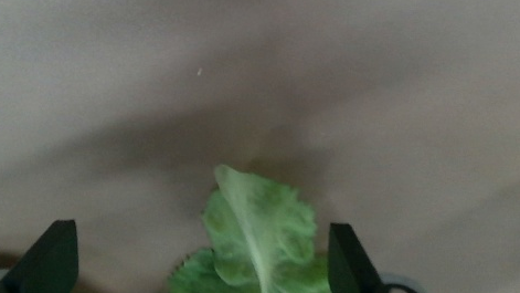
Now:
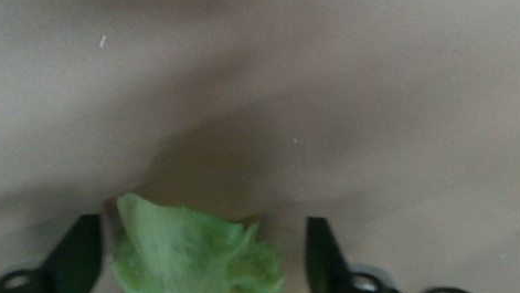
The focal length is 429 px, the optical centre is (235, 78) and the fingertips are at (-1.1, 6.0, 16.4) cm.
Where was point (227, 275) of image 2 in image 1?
[279, 221]
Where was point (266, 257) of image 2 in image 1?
[303, 209]
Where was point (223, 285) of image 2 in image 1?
[277, 228]
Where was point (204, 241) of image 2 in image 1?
[266, 196]
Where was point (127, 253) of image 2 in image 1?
[213, 207]
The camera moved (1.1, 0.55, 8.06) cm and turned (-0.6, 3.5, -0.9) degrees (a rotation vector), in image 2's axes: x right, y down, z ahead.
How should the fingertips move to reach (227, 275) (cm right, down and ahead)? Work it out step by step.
Match in image 1: (279, 221)
Lens distortion: small
Without the rotation = (279, 221) rotated by (0.6, -3.5, 0.9) degrees = (250, 216)
Shift in y = 216 - 275 = -59 px
Pixels from centre = 216 - 78 = 138 px
Depth = (focal length * move down - pixels from centre * move ahead) / shift = (429 * 0.55 - 138 * 8.06) / (-59) = (235.95 - 1112.28) / (-59) = -876.33 / (-59) = 14.9 cm
Right of the camera = (x - centre x) * depth / focal length = (227 - 235) * 14.9 / 429 = -0.3 cm
Down from the camera = (y - centre y) * depth / focal length = (275 - 78) * 14.9 / 429 = 6.8 cm
From the fingertips = (right, down, depth) - fingertips = (-0.3, 6.8, 14.9) - (-1.1, 6.0, 16.4) = (0.8, 0.8, -1.5) cm
Between the fingers? yes
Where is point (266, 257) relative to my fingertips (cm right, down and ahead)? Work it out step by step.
Match in image 1: (303, 209)
Lens distortion: small
Without the rotation = (303, 209) rotated by (0.6, -3.5, 0.9) degrees = (274, 204)
Shift in y = 204 - 257 = -53 px
Pixels from centre = 204 - 78 = 126 px
Depth = (focal length * move down - pixels from centre * move ahead) / shift = (429 * 0.55 - 126 * 8.06) / (-53) = (235.95 - 1015.56) / (-53) = -779.61 / (-53) = 14.7 cm
Right of the camera = (x - centre x) * depth / focal length = (266 - 235) * 14.7 / 429 = 1.1 cm
Down from the camera = (y - centre y) * depth / focal length = (257 - 78) * 14.7 / 429 = 6.1 cm
From the fingertips = (right, down, depth) - fingertips = (1.1, 6.1, 14.7) - (-1.1, 6.0, 16.4) = (2.2, 0.1, -1.7) cm
Between the fingers? maybe
